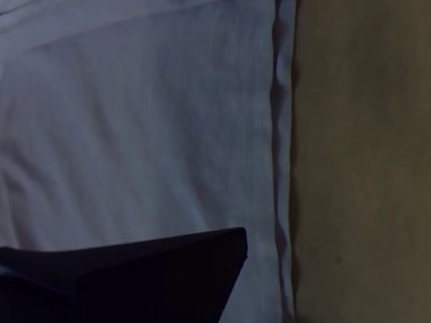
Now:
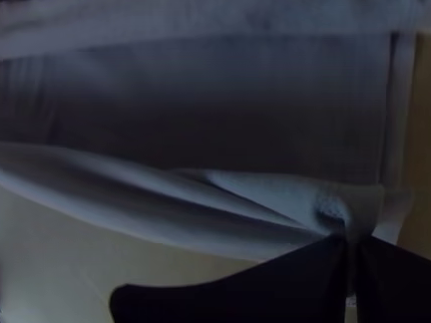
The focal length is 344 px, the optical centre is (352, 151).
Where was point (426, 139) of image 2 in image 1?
[312, 66]
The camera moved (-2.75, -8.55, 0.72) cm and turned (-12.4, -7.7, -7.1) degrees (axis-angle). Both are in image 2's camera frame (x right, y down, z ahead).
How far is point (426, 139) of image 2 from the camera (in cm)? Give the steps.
Match in image 1: (312, 66)
Lens distortion: small
Without the rotation = (312, 66) rotated by (12.4, 7.7, 7.1) degrees = (374, -20)
Disparity in y = -20 − 139 = -159 px
Pixels from centre = -20 − 151 = -171 px
Depth = (focal length × move down − pixels from centre × move ahead) ÷ disparity = (344 × (-8.55) − (-171) × 0.72) ÷ (-159) = (-2941.2 − (-123.12)) ÷ (-159) = -2818.08 ÷ (-159) = 17.7 cm
